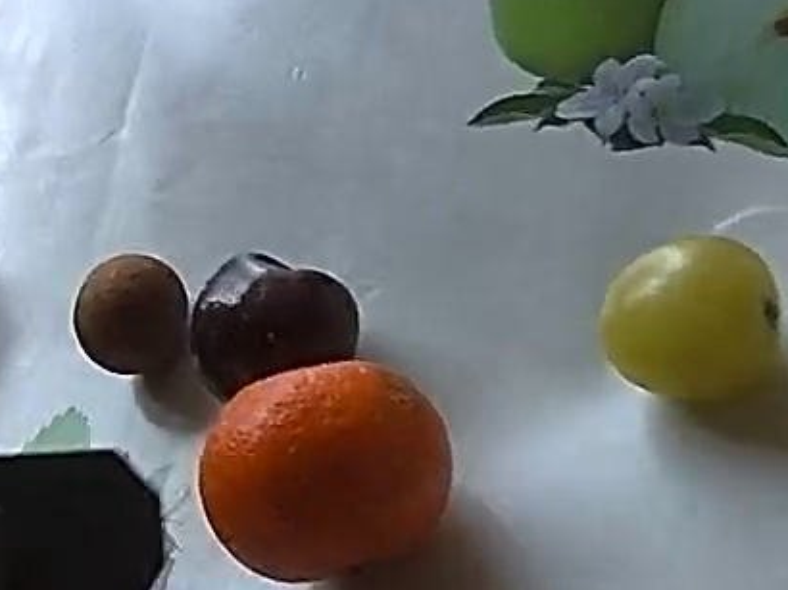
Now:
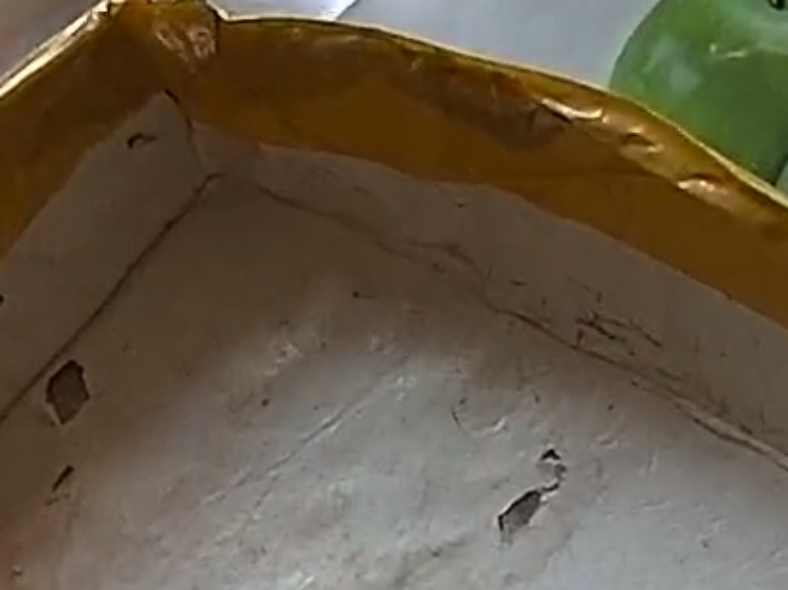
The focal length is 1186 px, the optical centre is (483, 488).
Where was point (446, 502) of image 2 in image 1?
out of view
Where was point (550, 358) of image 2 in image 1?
out of view
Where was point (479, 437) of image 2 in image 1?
out of view
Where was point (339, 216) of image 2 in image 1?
out of view
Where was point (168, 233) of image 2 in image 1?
out of view
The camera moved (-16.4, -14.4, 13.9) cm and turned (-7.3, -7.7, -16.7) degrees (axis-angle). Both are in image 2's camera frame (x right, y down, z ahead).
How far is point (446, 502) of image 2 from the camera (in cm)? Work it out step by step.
In image 1: out of view, so can't triangulate
Estimated depth ≈ 16.9 cm
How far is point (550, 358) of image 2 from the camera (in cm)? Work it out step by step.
In image 1: out of view, so can't triangulate
Estimated depth ≈ 17.3 cm
